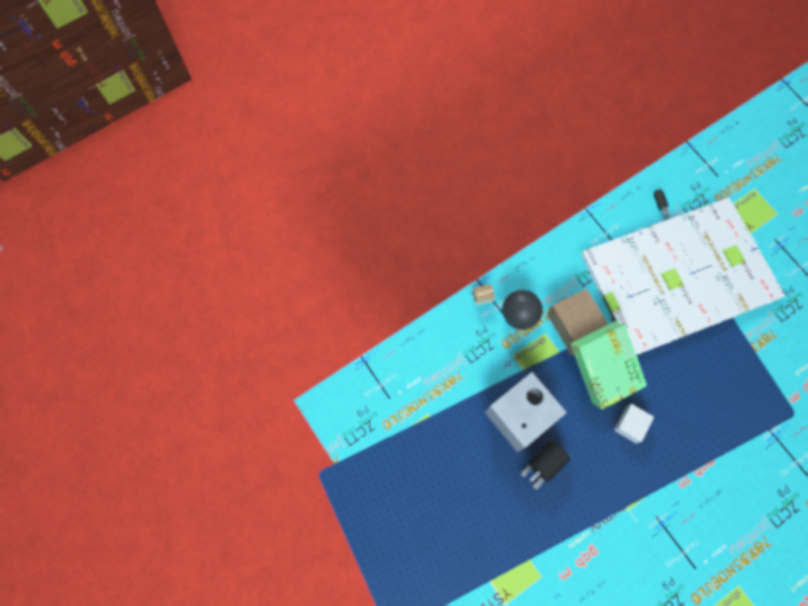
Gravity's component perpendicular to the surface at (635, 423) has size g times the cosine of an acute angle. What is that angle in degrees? 1°
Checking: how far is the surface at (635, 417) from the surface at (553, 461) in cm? 13 cm
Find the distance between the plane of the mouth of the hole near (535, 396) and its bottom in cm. 3 cm
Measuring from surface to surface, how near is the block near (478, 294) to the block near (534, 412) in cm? 12 cm
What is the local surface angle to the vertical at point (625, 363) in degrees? 60°
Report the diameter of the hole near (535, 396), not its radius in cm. 2 cm
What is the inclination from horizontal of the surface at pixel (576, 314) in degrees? 0°
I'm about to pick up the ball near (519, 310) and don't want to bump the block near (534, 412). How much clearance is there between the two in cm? 7 cm
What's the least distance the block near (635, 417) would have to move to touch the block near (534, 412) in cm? 8 cm
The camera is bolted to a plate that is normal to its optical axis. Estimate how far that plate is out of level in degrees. 17°
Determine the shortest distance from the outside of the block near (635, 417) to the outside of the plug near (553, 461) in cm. 8 cm
